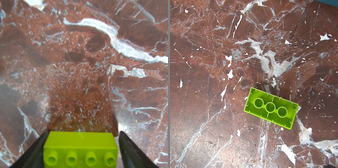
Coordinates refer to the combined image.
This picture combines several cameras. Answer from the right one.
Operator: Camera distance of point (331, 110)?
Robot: Approximately 221 millimeters
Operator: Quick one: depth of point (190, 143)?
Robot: Approximately 240 millimeters
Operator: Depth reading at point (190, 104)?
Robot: Approximately 244 millimeters
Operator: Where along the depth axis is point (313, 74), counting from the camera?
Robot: Approximately 226 millimeters
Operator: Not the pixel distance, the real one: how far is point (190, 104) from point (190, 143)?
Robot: Approximately 57 millimeters
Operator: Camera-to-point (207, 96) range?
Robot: Approximately 241 millimeters
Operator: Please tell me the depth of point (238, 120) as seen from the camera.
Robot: Approximately 234 millimeters
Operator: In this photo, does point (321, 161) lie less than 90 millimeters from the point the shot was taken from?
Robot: No
